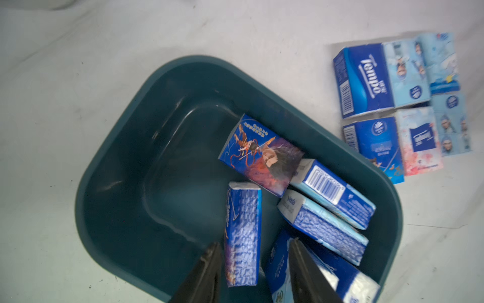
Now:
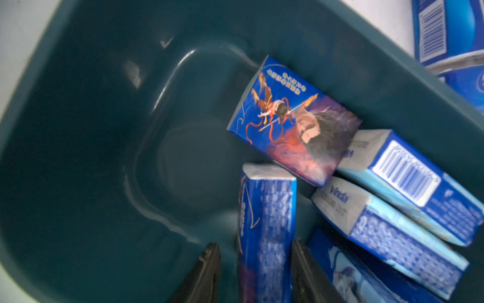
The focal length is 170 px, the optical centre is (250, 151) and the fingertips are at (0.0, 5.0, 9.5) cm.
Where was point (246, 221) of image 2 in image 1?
[230, 216]
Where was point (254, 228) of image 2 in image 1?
[235, 220]
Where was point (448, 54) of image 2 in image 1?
[354, 112]
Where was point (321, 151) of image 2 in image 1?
[279, 172]
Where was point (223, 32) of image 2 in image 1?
[216, 97]
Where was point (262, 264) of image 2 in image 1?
[240, 244]
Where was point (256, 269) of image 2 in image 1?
[236, 247]
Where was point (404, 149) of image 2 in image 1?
[322, 170]
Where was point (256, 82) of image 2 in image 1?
[237, 129]
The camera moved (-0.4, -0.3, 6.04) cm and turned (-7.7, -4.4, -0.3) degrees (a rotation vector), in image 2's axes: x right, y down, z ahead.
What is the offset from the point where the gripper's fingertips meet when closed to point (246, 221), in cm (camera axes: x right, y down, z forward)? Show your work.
In image 1: (230, 216)
Lens distortion: small, but non-square pixels can throw off triangulation
Depth by eye: about 8.8 cm
Right of the camera: about -0.2 cm
Down from the camera: about 3.3 cm
From the fingertips = (right, down, depth) - fingertips = (-0.2, 3.3, 8.8) - (0.0, 5.0, 9.5) = (-0.2, -1.7, -0.7) cm
Is that point where the fingertips would close? no
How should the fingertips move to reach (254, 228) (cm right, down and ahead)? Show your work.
In image 1: (235, 220)
Lens distortion: small
Corrected for the turn = (235, 220) rotated by (7.7, 4.4, 0.3) degrees = (248, 194)
Parallax in y = 194 - 228 = -34 px
Pixels from centre = 194 - 151 = 43 px
Depth = (focal length * move down - pixels from centre * move ahead) / parallax = (170 * (-0.3) - 43 * 6.04) / (-34) = (-51 - 259.72) / (-34) = -310.72 / (-34) = 9.1 cm
Right of the camera: about 0.2 cm
Down from the camera: about 3.9 cm
From the fingertips = (right, down, depth) - fingertips = (0.2, 3.9, 9.1) - (0.0, 5.0, 9.5) = (0.2, -1.1, -0.4) cm
Is that point where the fingertips would close? maybe
